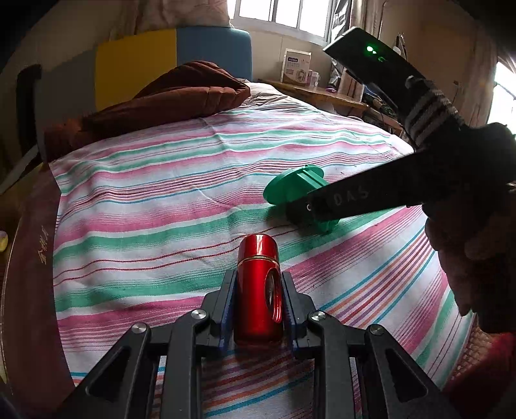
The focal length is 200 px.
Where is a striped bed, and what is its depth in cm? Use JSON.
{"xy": [161, 200], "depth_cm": 17.2}
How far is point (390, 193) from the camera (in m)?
0.068
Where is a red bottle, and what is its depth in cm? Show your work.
Location: (257, 287)
Edges: (237, 289), (282, 289)
Size in the image = 282 - 237 = 45 px
Physical size ≈ 2.4 cm
Distance from the camera = focal length · physical size / size in the image = 200 · 2.4 / 45 = 10.7 cm
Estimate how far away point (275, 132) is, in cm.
32.9
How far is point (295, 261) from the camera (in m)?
0.142
